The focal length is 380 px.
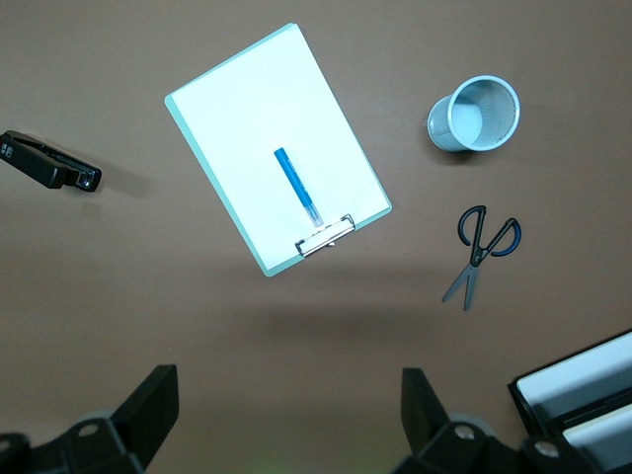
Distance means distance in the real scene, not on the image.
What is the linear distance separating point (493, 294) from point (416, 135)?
0.902ft

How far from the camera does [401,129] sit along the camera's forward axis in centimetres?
56.5

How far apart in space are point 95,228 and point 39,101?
0.665 ft

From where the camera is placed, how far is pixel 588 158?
1.864 ft

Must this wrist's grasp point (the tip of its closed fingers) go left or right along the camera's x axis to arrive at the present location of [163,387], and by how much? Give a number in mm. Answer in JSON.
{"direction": "left", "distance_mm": 44}

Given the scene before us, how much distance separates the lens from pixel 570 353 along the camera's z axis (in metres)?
0.607

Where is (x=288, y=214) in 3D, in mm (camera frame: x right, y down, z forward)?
(-45, -36, 581)

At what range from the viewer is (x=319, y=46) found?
550 millimetres

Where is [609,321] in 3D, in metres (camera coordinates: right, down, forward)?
(0.463, 0.132, 0.601)

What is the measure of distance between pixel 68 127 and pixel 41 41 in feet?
0.407

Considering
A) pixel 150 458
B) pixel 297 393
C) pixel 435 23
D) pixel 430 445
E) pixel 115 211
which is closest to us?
pixel 430 445

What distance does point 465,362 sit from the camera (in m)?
0.612

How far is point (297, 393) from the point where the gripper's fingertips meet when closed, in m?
0.496

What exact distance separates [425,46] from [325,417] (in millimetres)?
594

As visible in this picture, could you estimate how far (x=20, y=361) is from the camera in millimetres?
616

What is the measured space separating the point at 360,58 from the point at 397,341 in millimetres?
433

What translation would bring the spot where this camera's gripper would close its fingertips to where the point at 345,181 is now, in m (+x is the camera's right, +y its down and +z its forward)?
(0.051, -0.146, 0.410)

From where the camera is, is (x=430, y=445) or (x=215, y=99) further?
(x=215, y=99)

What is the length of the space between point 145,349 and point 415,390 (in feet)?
1.932

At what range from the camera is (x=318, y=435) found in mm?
630

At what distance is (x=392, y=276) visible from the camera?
59.4 cm

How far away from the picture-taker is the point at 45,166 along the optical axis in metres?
0.491

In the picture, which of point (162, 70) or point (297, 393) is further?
point (297, 393)

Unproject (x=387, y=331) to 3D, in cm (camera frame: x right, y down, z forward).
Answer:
(11.0, 14.7, 60.6)

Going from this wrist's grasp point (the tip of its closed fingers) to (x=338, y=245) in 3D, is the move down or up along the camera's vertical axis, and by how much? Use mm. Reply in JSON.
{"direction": "up", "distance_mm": 49}

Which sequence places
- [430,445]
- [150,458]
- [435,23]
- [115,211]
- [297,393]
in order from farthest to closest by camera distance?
[297,393]
[115,211]
[435,23]
[150,458]
[430,445]
